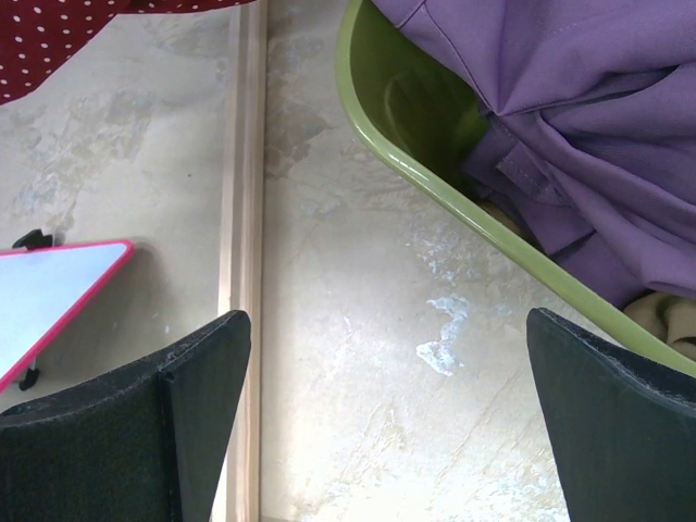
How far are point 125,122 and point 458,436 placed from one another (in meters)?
0.491

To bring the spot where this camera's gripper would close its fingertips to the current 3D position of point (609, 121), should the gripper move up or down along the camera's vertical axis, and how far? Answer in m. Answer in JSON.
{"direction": "up", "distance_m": 0.076}

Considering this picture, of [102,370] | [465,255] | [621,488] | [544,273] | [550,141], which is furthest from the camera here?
[102,370]

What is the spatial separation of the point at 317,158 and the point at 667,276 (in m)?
0.307

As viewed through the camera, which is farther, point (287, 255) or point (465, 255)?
point (287, 255)

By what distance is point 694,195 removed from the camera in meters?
0.181

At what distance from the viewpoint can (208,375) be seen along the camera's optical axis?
11.7 centimetres

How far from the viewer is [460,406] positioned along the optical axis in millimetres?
335

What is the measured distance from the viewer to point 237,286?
40.7cm

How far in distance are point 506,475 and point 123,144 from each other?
515 mm

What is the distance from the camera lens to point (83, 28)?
30.8 centimetres

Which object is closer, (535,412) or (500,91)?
(500,91)

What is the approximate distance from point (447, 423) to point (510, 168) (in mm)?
189

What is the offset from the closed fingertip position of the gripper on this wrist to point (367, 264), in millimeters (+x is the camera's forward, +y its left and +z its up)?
(241, -4, 15)

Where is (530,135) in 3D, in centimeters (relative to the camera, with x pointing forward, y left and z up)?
(21.8, -8.7, 6.0)

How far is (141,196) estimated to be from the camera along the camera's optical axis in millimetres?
523

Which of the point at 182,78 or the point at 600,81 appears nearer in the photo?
the point at 600,81

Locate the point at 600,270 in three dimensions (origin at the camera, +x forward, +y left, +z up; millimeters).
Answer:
(239, -134, -5)

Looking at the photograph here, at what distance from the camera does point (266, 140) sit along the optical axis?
46.2 centimetres

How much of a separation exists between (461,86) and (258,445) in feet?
1.052

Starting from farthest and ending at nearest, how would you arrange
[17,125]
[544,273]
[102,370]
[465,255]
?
[17,125] → [102,370] → [465,255] → [544,273]

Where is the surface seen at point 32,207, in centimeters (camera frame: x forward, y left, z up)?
(60.4, 37.9, 6.5)

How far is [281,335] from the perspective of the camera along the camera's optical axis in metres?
0.413

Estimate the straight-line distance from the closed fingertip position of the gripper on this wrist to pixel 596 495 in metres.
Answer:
0.075

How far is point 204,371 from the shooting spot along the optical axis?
0.115 metres

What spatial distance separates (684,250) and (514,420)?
17.2 centimetres

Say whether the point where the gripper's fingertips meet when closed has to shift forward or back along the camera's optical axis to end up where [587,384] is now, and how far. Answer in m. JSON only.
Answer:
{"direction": "back", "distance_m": 0.050}
